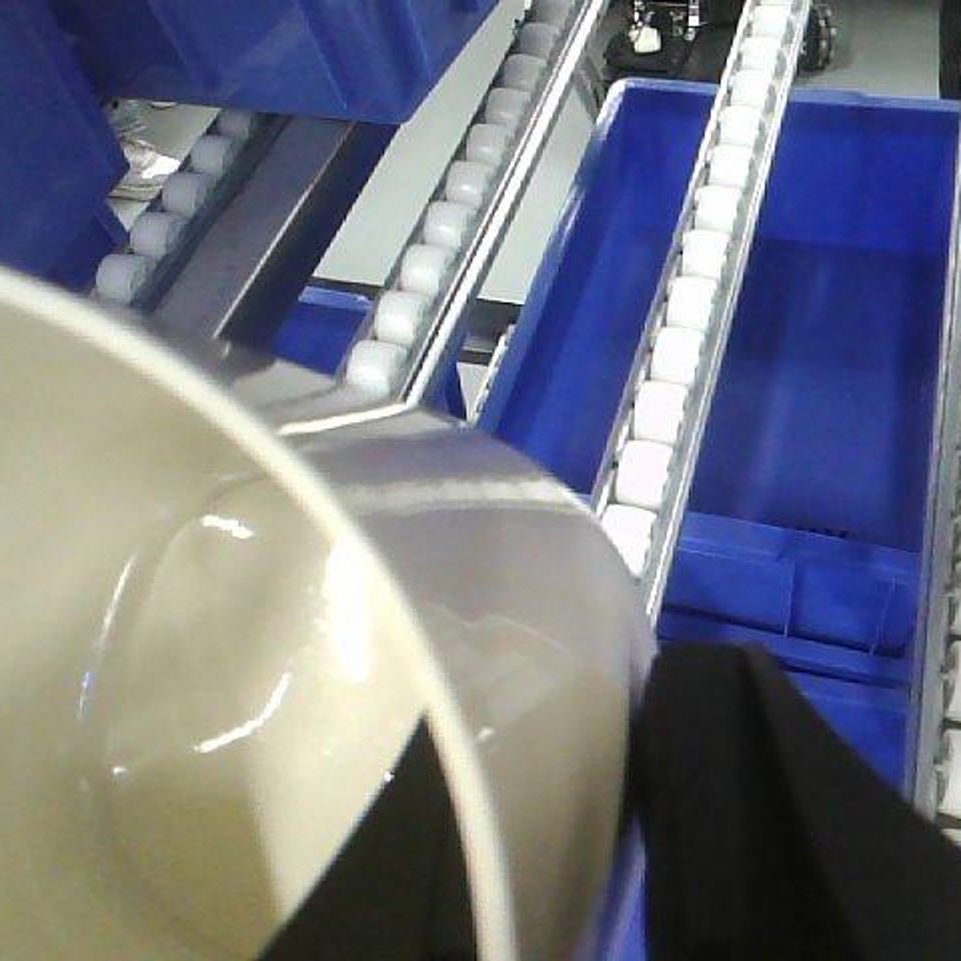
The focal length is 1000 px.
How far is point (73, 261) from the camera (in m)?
0.562
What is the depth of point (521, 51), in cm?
67.8
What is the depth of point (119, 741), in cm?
15.5
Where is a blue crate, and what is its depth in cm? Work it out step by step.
Pixel: (333, 59)
Endpoints: (83, 62), (451, 62)
Size in the image = 451 - 83 = 368 px
Actual size ≈ 20.5 cm
Distance = focal length × actual size / size in the image = 1000 × 20.5 / 368 = 55.7 cm
